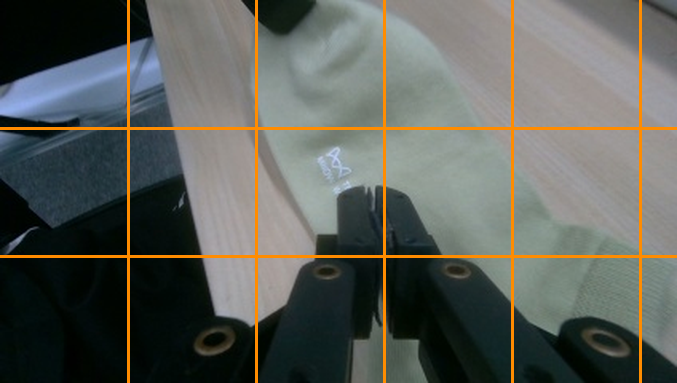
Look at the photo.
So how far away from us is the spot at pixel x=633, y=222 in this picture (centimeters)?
About 12.3 cm.

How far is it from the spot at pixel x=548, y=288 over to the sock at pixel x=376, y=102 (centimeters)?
About 9.0 cm.

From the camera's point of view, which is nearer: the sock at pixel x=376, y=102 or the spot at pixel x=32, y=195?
The sock at pixel x=376, y=102.

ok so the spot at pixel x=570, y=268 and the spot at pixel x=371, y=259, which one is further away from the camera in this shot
The spot at pixel x=570, y=268.

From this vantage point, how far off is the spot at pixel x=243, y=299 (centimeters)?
About 12.7 cm.

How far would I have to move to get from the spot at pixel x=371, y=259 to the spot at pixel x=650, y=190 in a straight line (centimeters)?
About 12.4 cm.

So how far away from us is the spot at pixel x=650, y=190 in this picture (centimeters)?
About 12.9 cm.

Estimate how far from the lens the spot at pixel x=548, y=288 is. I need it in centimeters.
About 11.5 cm.

